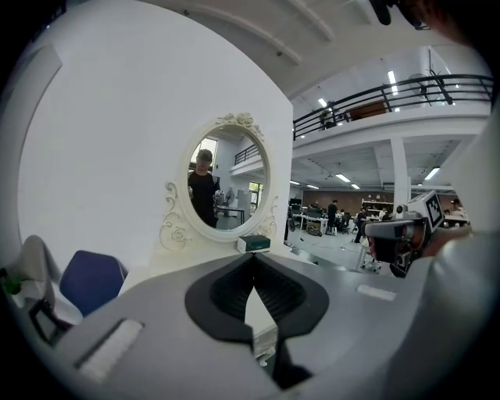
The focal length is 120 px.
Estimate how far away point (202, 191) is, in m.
0.527
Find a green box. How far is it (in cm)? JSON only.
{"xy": [255, 244], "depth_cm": 55.5}
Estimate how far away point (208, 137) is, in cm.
50.8
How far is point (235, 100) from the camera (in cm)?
55.9
